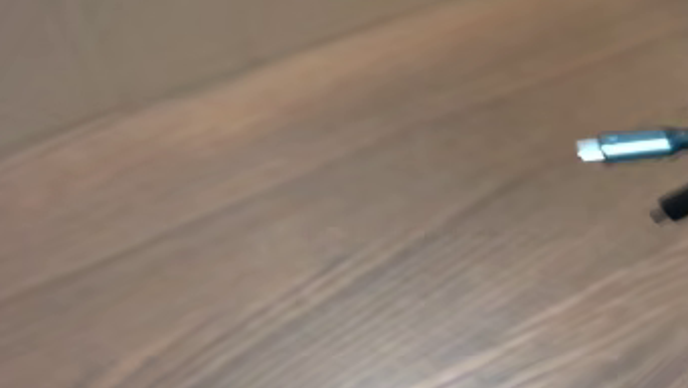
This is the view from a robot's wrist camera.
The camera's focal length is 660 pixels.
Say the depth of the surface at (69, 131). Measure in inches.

Its depth is about 24.6 in.

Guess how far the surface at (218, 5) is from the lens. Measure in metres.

The camera is 0.615 m from the surface at (218, 5).

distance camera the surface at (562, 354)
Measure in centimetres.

43.2 cm.

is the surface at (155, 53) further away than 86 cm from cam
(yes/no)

no

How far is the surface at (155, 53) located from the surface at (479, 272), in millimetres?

Around 357 mm.

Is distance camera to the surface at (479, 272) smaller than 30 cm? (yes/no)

no

